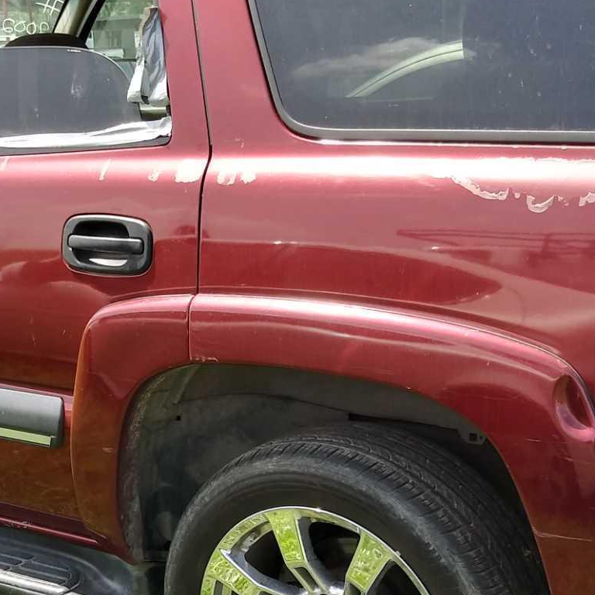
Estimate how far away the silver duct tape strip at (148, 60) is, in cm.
253.5
